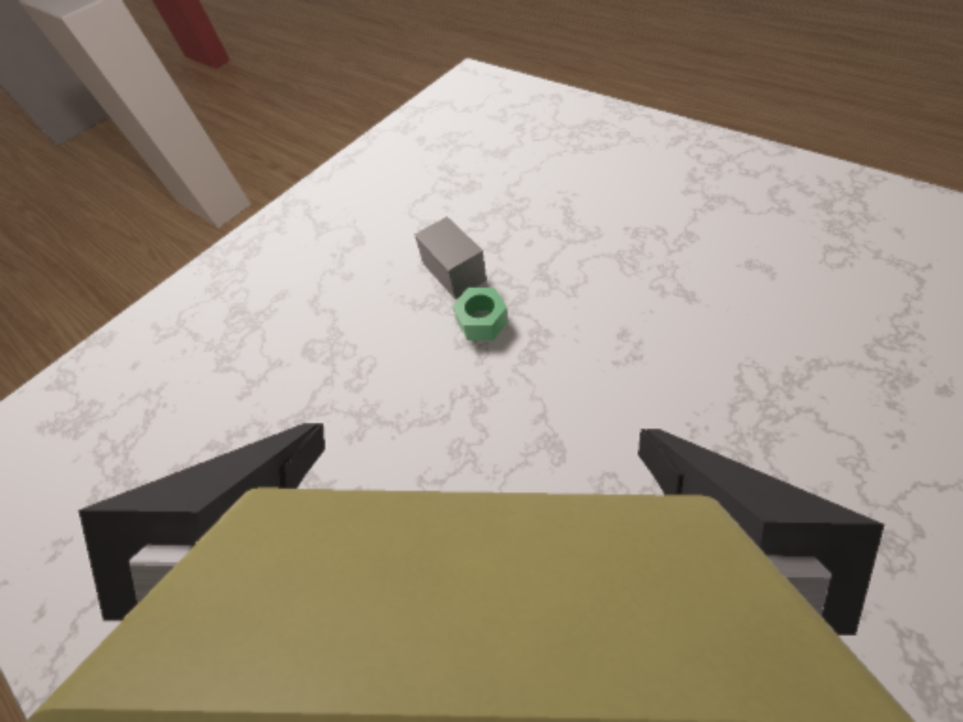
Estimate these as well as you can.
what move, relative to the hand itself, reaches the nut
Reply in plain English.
The TCP reaches the nut after a tool-frame translation of 2mm to the left, 26mm up and 172mm forward.
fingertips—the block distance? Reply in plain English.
The block is located 186mm from the end effector's fingertips.
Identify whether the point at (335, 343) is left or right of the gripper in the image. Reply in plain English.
The point at (335, 343) is positioned to the gripper's left.
